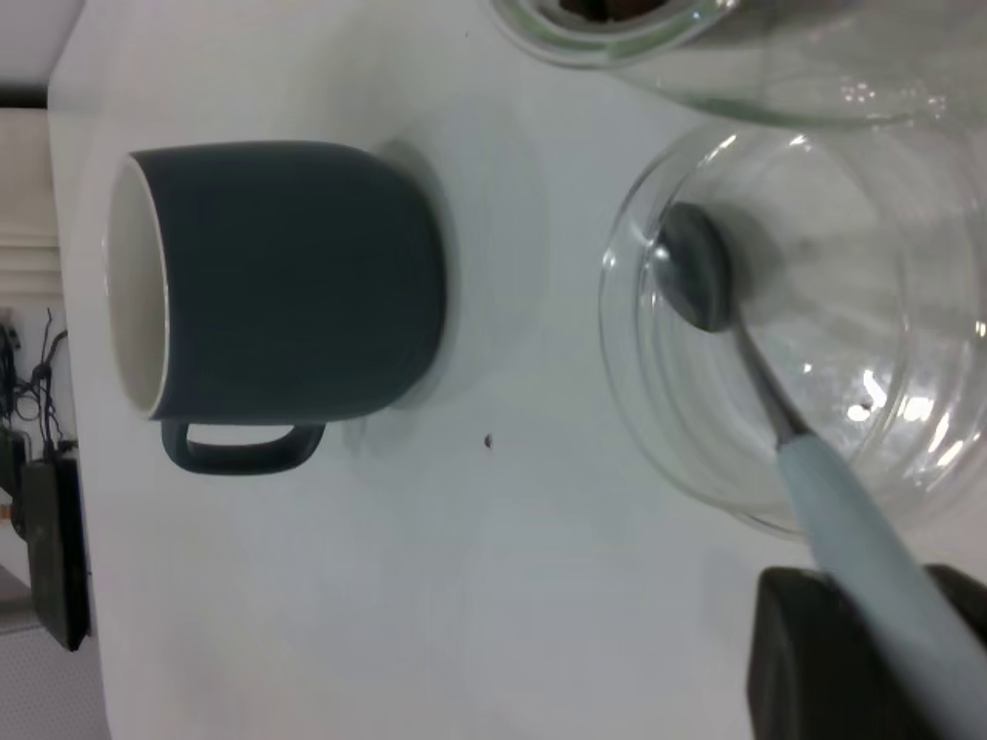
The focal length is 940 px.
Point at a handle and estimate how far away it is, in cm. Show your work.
Location: (286, 454)
Edges: (164, 447), (314, 451)
Apparent span = √((314 − 164)² + (451 − 447)²) = 150 px
Real span ≈ 5.5 cm
Distance from the camera = focal length × real span / apparent span = 940 × 5.5 / 150 = 34.5 cm
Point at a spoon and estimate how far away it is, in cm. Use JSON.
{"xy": [930, 648], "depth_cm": 11.1}
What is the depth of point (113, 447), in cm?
71.2
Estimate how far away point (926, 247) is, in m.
0.166
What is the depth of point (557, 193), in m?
0.249
